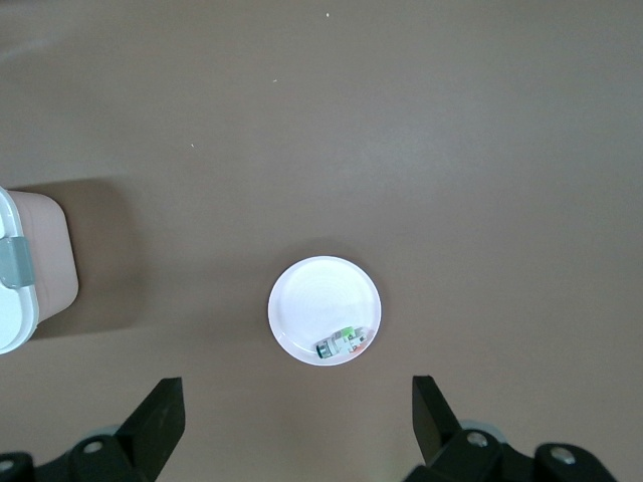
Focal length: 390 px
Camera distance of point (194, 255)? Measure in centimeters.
64.5

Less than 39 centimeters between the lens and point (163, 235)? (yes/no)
no

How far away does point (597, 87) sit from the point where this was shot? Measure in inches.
23.6

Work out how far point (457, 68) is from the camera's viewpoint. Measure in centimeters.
60.1

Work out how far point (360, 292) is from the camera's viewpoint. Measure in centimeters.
64.1

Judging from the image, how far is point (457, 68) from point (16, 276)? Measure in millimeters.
687

